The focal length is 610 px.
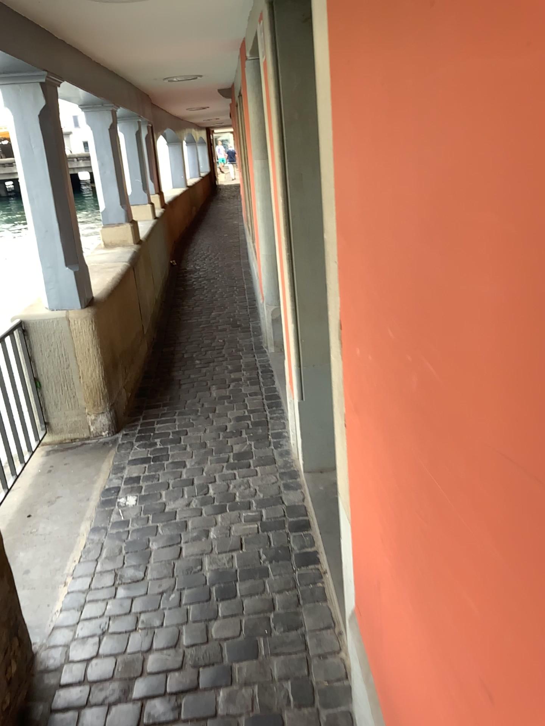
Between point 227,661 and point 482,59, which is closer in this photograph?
point 482,59

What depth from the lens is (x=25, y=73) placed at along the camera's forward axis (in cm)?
286

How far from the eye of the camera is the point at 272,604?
2059 millimetres

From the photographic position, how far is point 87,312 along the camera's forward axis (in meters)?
3.32

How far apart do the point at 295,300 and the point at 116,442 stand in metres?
1.43

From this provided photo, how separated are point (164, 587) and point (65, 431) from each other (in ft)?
4.91

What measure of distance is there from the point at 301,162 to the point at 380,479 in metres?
1.53

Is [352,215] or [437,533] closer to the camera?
[437,533]

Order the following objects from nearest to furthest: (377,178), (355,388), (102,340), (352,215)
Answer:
(377,178)
(352,215)
(355,388)
(102,340)

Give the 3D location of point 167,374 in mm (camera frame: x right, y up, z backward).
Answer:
(-730, -136, -4258)

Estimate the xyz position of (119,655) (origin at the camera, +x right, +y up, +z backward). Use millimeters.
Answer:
(-480, -949, -1911)

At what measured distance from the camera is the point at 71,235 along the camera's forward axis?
3.16m

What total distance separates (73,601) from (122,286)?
2243mm

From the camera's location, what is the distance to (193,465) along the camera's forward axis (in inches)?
120

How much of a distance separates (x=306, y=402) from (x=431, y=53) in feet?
7.58

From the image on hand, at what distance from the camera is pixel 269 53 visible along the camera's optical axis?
235cm

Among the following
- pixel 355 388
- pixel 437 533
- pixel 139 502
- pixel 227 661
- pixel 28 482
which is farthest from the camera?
pixel 28 482

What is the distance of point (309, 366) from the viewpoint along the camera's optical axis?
2746 millimetres

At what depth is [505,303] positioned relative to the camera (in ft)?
1.58

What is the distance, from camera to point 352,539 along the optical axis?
131 cm

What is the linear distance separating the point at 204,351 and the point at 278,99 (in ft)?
8.24

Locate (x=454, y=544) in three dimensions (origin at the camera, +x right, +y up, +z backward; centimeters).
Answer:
(21, -21, -68)

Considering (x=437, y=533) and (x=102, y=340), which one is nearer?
(x=437, y=533)
